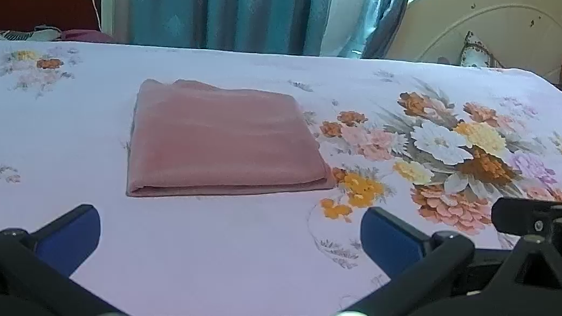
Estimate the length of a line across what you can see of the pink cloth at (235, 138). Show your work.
Real size ≈ 22.9 cm
Edge pixels: (130, 138), (314, 138)
Size in the image = 314 - 130 = 184 px
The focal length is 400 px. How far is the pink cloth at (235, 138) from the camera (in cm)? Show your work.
Distance from the camera = focal length × real size / size in the image = 400 × 22.9 / 184 = 49.8 cm
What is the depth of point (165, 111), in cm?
53.2
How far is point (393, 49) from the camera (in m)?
1.72
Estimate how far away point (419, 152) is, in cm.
48.9
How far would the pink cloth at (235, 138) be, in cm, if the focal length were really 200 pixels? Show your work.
Distance from the camera = focal length × real size / size in the image = 200 × 22.9 / 184 = 24.9 cm
